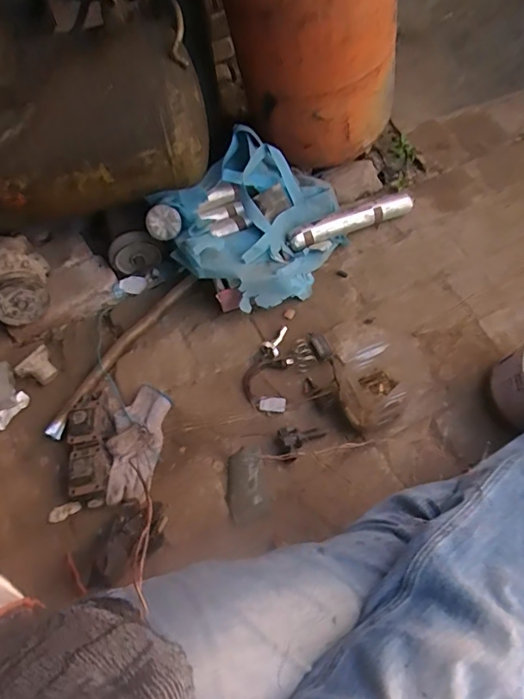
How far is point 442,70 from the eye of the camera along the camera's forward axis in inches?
48.95

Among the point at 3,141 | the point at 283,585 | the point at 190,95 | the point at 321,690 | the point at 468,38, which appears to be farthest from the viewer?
the point at 468,38

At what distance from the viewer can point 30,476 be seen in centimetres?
86.0

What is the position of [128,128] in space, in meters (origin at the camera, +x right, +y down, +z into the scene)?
(-0.223, -0.369, 0.835)

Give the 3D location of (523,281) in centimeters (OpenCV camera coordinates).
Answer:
(48.8, -12.7, 92.7)

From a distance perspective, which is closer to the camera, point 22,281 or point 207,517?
point 207,517

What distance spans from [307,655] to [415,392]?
1.594 ft

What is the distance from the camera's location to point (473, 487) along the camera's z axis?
56.3 centimetres

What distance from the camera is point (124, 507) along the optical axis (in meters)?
0.80

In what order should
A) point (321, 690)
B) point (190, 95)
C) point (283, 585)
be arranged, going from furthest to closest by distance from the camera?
1. point (190, 95)
2. point (283, 585)
3. point (321, 690)

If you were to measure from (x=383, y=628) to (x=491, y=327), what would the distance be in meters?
0.60

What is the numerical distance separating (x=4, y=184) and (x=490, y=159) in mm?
975

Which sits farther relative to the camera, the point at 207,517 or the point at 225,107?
the point at 225,107

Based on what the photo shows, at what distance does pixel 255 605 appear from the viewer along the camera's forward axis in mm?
478

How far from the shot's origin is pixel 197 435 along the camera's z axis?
2.843 feet

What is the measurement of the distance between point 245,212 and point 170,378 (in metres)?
0.37

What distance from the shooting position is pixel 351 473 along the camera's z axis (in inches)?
31.88

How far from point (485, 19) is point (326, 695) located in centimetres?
150.9

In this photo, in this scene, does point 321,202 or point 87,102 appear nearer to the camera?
point 87,102

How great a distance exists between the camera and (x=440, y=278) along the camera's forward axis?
0.95m

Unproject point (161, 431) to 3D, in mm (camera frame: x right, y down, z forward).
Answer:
(-176, 143, 872)

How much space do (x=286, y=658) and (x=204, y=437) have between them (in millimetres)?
439

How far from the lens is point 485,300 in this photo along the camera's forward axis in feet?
2.99
